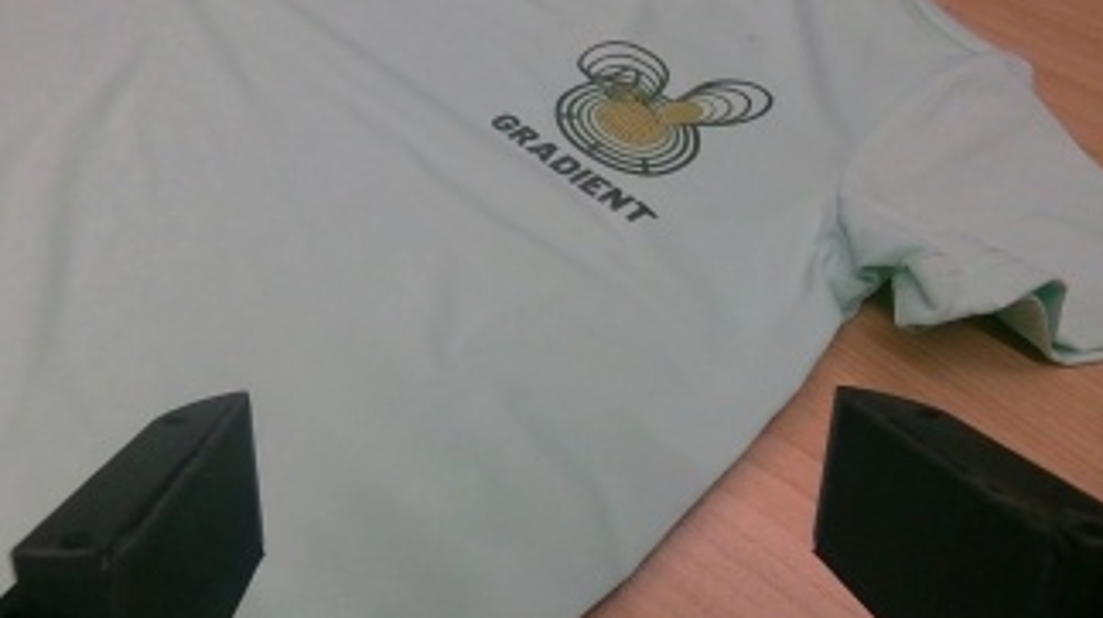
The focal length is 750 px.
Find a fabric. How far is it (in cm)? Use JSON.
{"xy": [500, 209], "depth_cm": 23.5}
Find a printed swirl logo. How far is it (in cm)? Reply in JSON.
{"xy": [630, 128], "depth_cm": 25.8}
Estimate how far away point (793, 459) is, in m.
0.19
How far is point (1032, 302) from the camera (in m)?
0.20
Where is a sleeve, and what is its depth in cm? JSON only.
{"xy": [1005, 261], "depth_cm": 19.5}
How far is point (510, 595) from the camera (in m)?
0.17
